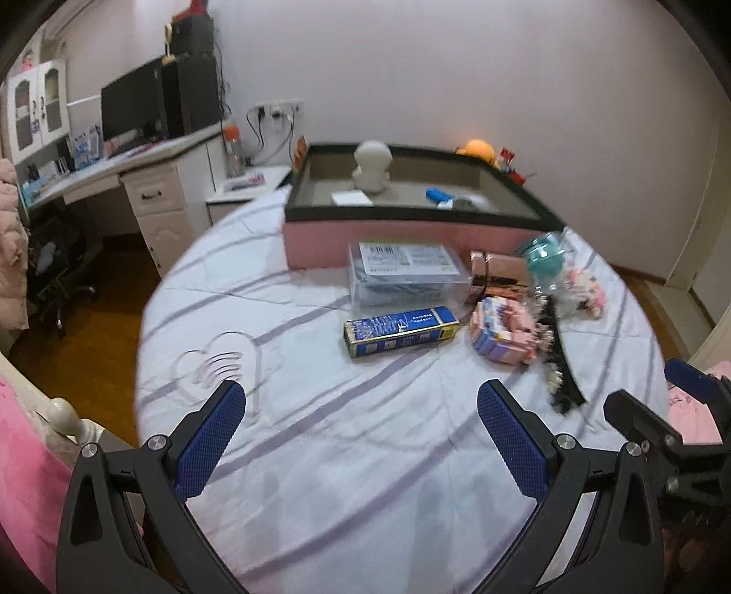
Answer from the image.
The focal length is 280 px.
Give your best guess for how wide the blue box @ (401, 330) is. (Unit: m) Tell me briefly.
The blue box @ (401, 330): about 0.024 m.
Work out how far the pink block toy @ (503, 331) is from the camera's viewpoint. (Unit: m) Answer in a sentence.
Its depth is about 0.173 m.
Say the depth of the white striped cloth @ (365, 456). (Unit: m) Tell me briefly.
Around 0.131 m.
